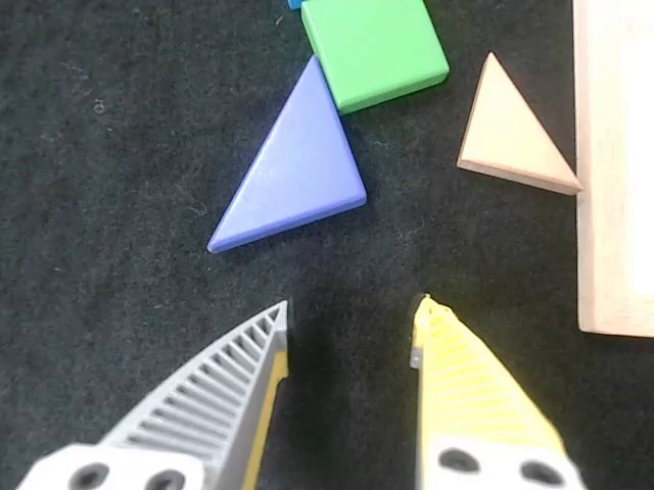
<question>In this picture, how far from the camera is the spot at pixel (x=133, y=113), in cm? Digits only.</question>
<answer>14.9</answer>
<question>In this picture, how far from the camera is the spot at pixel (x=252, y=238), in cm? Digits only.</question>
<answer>13.4</answer>
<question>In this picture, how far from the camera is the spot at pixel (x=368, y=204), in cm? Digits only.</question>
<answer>14.1</answer>
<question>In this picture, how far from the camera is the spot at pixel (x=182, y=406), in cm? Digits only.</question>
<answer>8.8</answer>
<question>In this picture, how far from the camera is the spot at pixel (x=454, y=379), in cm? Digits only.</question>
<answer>10.0</answer>
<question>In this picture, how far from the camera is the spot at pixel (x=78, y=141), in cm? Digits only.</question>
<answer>14.9</answer>
